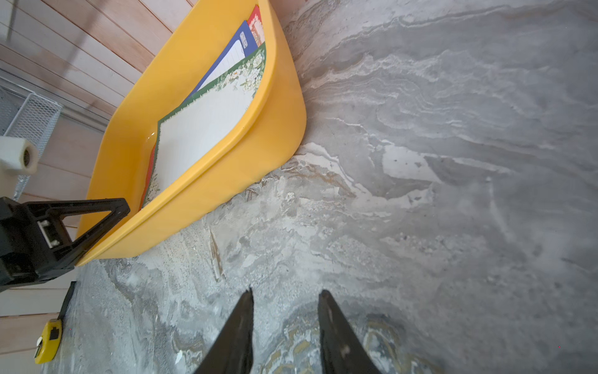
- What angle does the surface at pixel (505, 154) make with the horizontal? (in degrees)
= 0
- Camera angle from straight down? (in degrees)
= 38
